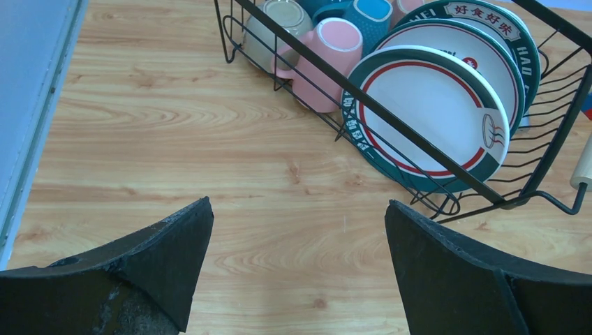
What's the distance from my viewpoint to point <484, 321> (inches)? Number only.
2.8
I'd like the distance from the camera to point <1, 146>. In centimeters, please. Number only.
36.7
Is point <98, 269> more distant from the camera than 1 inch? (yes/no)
yes
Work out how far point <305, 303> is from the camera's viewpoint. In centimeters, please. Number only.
35.7
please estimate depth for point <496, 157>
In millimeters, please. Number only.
310
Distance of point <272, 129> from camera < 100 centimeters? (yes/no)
yes
